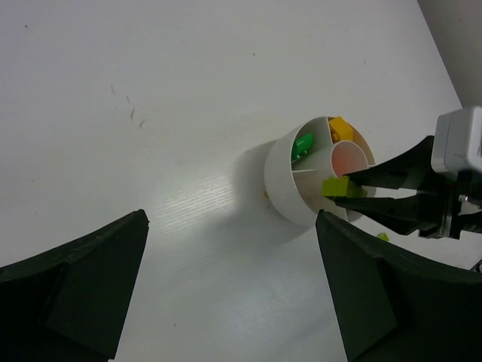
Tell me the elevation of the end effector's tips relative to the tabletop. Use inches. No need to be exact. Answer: 10 in.
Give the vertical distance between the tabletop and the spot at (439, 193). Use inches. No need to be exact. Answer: 10 in.
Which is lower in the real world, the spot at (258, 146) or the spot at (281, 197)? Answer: The spot at (258, 146).
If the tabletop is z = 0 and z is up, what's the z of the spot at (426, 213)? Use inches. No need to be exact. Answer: 9 in.
